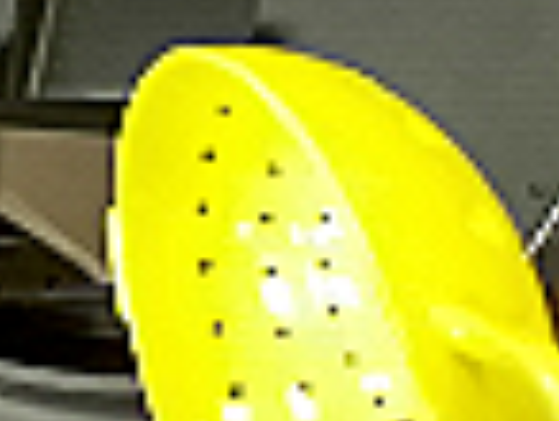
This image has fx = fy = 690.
range the spot at 57,141 to the yellow strainer at 310,310	17.0 centimeters
measured depth of the yellow strainer at 310,310	20.1 centimeters
the spot at 478,49 distance from lens	38.7 centimeters
the spot at 80,401 z-depth	46.6 centimeters
sensor-to-spot at 294,317 distance	20.2 centimeters
